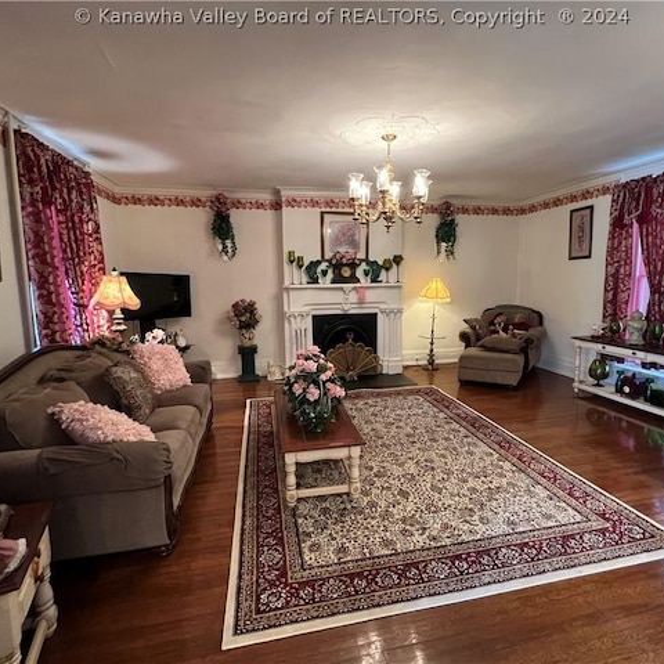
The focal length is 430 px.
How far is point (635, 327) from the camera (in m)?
4.395
